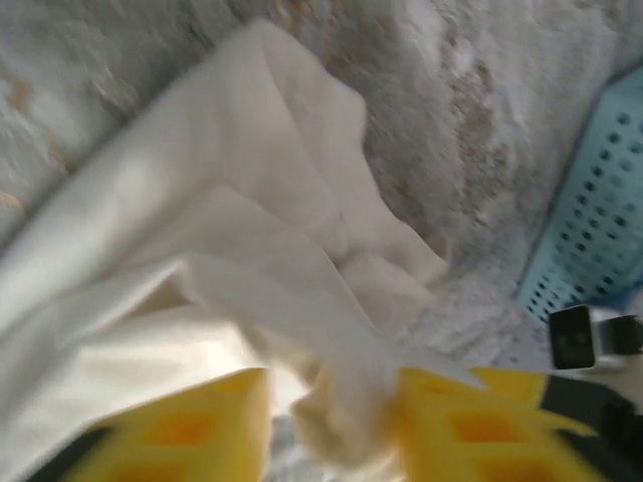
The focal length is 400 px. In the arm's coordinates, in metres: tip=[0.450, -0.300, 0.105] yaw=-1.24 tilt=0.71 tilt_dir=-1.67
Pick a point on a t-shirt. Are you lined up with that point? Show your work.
T-shirt: at (251, 201)
Spot straight below the gripper: (331, 389)
Offset right in the picture ≈ 0.018 m, ignoring height (the point only appears left of the landing spot because of the viewpoint)
Offset up in the picture ≈ 0.009 m
Picture right, in the arm's axes = (cos(yaw), sin(yaw)) = (cos(-1.24), sin(-1.24)) = (0.325, -0.946)
Picture up, in the arm's axes = (-sin(yaw), cos(yaw)) = (0.946, 0.325)
Move = offset right × picture right + offset up × picture up = 0.018 × (0.325, -0.946) + 0.009 × (0.946, 0.325) = (0.014, -0.014) m
Target = tip + move = (0.450, -0.300) + (0.014, -0.014) = (0.464, -0.314) m
Length of the move = √(0.014² + (-0.014)²) = 0.01980 m
Lined up (within 0.02 m)? 0.01980 < 0.02, so yes
